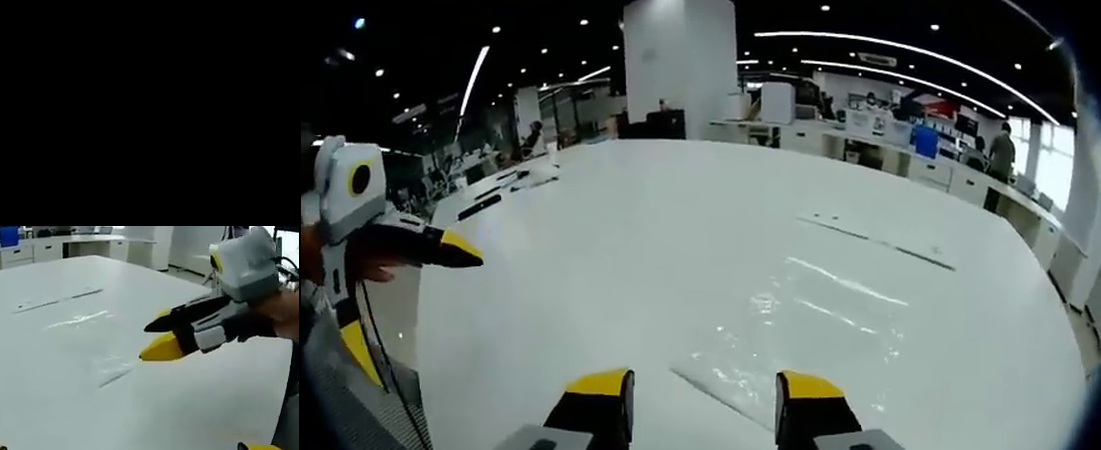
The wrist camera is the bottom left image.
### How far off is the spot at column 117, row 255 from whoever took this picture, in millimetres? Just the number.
2980

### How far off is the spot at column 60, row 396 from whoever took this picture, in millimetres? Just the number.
266

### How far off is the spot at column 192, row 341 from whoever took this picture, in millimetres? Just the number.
237

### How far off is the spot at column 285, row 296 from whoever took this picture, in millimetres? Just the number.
207

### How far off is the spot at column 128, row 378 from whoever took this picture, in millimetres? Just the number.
325

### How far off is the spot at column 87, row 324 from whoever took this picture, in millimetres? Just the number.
454

